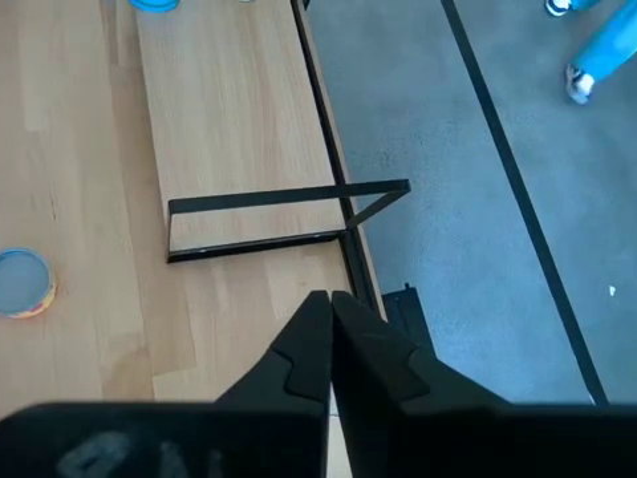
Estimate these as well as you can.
<question>gripper has to go right for the can seen at (13, 279)?</question>
<answer>no</answer>
<question>Along the approach direction, how far is the can seen at (13, 279) past the fingertips? (in centimeters)</question>
<answer>26.5</answer>
